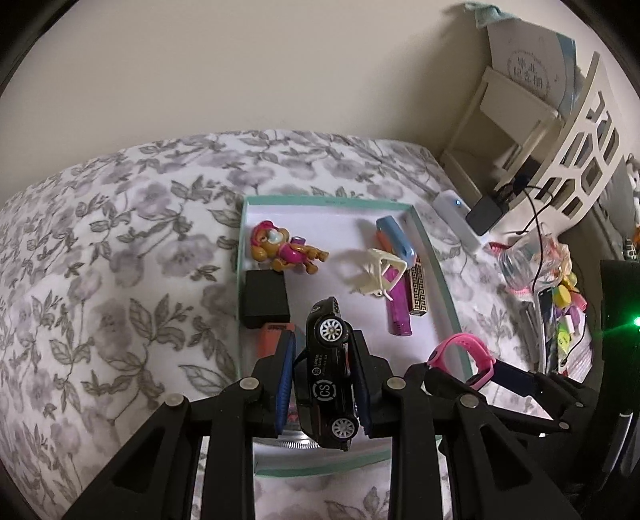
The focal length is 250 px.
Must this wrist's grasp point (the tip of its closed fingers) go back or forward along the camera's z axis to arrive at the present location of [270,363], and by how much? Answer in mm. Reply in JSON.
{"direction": "back", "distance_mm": 38}

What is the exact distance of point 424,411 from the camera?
62mm

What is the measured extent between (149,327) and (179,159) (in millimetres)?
290

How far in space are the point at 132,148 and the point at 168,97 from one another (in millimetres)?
128

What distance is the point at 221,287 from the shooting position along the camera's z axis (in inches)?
9.70

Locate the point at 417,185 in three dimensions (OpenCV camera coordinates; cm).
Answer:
(18.0, -16.5, 40.4)

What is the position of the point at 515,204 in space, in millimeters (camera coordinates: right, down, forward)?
(335, -120, 307)

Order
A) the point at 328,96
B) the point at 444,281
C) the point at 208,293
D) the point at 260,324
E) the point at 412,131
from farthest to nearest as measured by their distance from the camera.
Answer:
the point at 412,131 > the point at 328,96 > the point at 444,281 > the point at 208,293 > the point at 260,324

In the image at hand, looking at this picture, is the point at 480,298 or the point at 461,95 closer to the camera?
the point at 480,298

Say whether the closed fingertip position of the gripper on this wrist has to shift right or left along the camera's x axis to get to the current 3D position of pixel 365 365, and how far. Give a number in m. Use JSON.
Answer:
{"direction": "right", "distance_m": 0.018}

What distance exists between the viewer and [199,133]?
38.5cm

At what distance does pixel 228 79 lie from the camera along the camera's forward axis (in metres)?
0.317

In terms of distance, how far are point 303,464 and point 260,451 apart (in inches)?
1.55

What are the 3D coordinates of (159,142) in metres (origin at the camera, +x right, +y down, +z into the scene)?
(-0.315, -0.262, 0.357)

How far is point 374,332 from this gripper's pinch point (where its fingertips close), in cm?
13.3

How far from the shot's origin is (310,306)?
25.1cm

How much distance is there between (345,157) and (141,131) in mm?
422

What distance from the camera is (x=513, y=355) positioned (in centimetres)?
26.3

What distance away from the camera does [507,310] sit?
0.986 feet

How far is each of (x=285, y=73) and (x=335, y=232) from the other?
32.5 cm

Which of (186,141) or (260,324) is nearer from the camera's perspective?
(260,324)

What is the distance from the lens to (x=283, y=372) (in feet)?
0.288

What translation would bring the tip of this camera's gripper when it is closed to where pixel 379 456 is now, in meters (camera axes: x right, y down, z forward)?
(0.052, 0.123, 0.036)

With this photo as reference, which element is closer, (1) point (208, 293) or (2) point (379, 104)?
(1) point (208, 293)

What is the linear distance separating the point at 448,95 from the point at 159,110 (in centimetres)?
62.0

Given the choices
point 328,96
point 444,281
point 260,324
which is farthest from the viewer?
point 328,96

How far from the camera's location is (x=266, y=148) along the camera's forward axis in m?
0.381
